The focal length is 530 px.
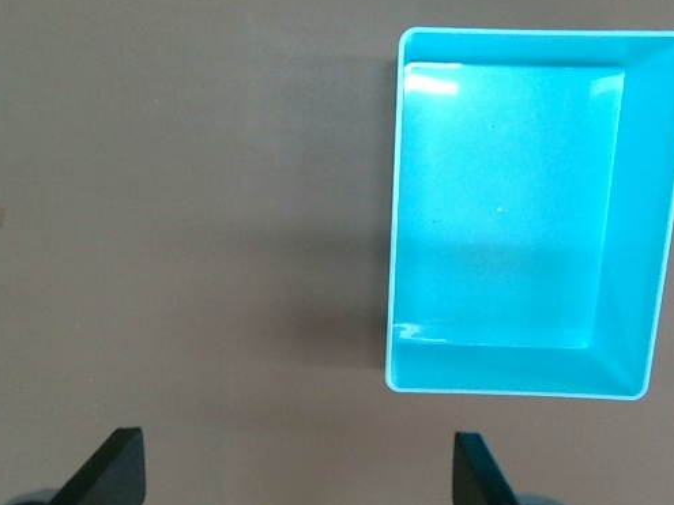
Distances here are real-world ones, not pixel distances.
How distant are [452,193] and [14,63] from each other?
477 mm

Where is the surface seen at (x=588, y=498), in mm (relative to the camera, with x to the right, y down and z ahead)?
(292, 286, 605)

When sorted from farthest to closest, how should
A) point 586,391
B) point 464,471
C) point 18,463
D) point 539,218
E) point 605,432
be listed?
point 18,463, point 605,432, point 539,218, point 586,391, point 464,471

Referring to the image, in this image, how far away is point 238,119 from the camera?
0.545 m

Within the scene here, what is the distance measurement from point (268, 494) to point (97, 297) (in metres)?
0.306

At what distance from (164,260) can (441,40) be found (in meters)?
0.362

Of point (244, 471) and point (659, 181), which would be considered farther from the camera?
point (244, 471)

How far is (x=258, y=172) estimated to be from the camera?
55.5 cm

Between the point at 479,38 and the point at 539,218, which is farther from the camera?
the point at 539,218

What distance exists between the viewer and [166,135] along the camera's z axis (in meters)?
0.552

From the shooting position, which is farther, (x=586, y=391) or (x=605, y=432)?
(x=605, y=432)

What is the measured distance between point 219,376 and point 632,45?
20.57 inches

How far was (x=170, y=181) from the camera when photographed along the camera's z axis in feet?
1.840

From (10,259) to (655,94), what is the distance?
67.8cm

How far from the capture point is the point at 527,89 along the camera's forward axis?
20.67 inches

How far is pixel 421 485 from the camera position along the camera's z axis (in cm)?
61.2

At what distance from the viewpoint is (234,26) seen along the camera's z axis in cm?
52.8

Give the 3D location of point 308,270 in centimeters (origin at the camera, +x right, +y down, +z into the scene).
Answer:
(-3.1, 1.9, 57.2)

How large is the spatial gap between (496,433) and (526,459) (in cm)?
4.8

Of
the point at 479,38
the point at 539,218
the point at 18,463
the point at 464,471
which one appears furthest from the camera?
the point at 18,463

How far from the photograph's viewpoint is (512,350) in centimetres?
56.5

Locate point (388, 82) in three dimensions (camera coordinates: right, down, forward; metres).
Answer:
(0.052, -0.172, 0.532)

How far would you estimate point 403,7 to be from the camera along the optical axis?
518mm
